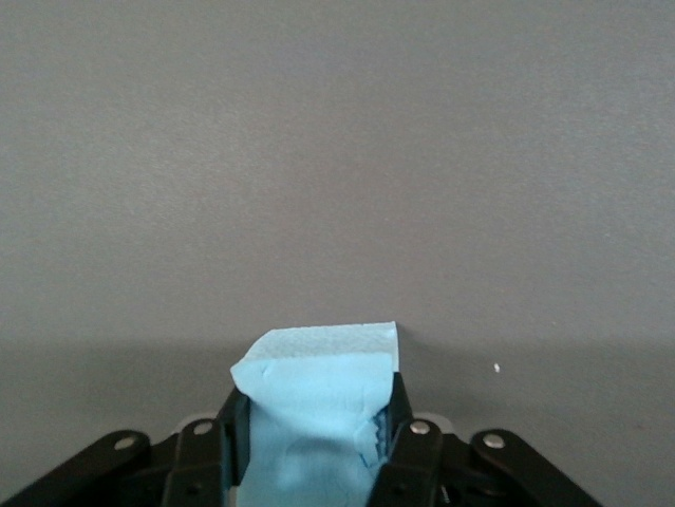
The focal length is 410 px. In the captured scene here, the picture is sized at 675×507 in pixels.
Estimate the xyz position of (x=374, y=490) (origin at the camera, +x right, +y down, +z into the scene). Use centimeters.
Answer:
(0.8, 4.9, 8.4)

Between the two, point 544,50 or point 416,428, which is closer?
point 416,428

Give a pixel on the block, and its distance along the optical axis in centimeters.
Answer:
[315,412], 13.8 centimeters

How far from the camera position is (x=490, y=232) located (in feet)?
0.595

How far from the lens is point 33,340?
207 mm

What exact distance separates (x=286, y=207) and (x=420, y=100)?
0.258 feet

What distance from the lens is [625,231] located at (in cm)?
17.5

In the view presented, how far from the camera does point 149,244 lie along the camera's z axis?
201 millimetres

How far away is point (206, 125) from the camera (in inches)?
7.78

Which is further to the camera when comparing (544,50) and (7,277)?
(7,277)

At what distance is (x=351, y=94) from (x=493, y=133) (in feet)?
0.220

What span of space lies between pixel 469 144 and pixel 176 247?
14.6 cm

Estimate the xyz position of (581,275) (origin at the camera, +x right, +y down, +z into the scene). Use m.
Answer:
(0.107, 0.009, 0.177)

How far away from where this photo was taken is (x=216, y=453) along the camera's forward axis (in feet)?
0.339

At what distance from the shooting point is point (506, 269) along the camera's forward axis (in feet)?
0.592

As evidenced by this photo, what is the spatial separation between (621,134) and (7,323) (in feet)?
1.009

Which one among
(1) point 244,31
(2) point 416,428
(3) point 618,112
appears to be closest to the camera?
(2) point 416,428

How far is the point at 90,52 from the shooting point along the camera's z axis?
0.205 meters
